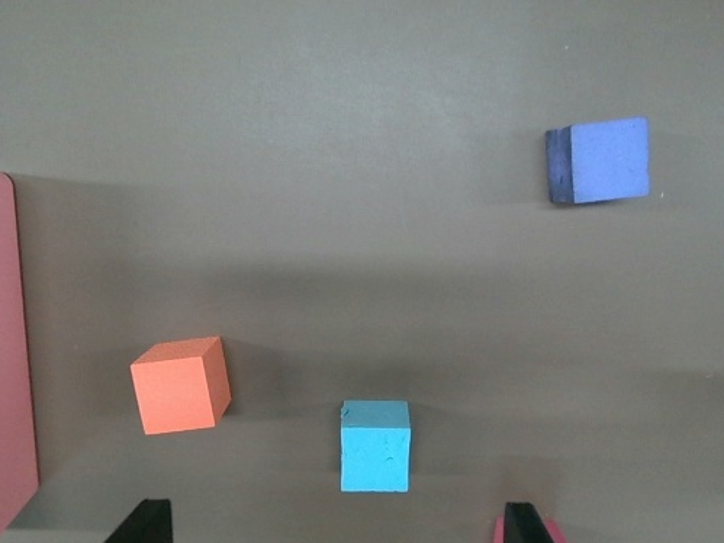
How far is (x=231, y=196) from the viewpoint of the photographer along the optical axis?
0.49 m

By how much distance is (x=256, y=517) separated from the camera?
0.54 m

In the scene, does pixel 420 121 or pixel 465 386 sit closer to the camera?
pixel 420 121

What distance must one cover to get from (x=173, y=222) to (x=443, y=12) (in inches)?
11.29

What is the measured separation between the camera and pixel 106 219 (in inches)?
19.48

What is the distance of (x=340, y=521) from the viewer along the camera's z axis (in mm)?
541

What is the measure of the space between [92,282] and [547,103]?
0.42m

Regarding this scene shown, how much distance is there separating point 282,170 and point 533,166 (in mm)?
215

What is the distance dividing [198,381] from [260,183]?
0.17 m

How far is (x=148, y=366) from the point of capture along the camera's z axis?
45.3 cm

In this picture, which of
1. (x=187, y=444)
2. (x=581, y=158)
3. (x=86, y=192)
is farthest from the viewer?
(x=187, y=444)

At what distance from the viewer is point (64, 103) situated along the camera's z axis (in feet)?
1.57

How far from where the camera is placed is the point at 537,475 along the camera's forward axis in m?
0.53

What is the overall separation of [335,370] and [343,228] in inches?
5.15

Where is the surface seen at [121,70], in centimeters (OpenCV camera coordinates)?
(-19.8, -16.5, 47.5)

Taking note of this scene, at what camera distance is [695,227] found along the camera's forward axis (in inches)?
19.40

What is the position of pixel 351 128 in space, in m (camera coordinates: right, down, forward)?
(-0.008, -0.120, 0.482)

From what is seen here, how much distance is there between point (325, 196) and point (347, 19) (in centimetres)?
14.4

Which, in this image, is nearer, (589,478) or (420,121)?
(420,121)

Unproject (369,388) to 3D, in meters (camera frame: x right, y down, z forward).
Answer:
(0.007, 0.109, 0.518)

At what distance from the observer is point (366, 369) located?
20.30 inches

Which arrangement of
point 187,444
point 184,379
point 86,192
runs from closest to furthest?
point 184,379
point 86,192
point 187,444

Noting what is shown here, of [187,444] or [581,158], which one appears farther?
[187,444]
